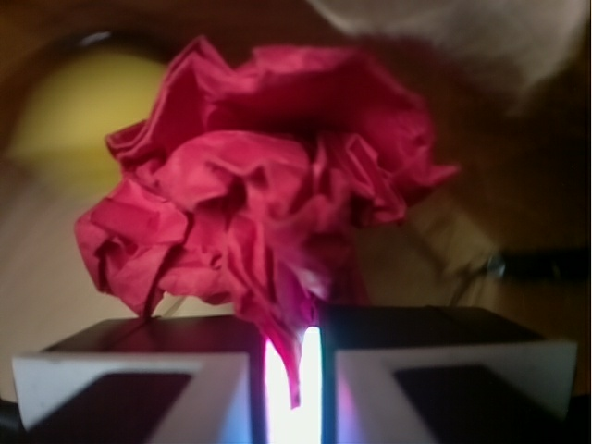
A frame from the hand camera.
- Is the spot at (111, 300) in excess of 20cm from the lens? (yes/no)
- No.
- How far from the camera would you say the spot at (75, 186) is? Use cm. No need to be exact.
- Approx. 13cm.
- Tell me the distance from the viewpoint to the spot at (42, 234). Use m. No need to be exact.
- Approx. 0.12m.
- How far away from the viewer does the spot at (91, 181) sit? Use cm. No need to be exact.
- Approx. 12cm.
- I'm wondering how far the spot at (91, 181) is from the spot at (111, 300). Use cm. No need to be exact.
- Approx. 5cm.
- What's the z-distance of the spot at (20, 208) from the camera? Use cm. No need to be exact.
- Approx. 12cm.
